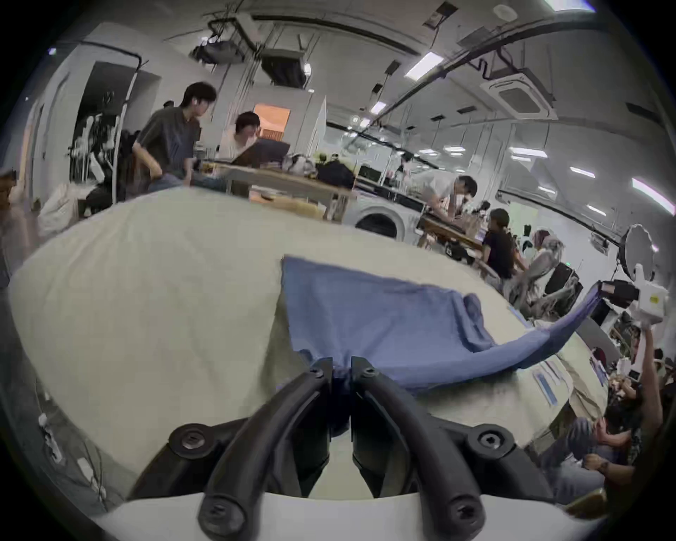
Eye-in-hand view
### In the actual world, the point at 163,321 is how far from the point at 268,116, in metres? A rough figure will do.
6.47 metres

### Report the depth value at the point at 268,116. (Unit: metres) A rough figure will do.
4.47 metres

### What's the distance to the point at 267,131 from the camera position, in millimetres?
4717 millimetres

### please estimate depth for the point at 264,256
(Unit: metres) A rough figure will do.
0.50 metres

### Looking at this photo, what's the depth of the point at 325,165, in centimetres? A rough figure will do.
124 centimetres

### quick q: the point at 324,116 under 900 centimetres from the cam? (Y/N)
Y

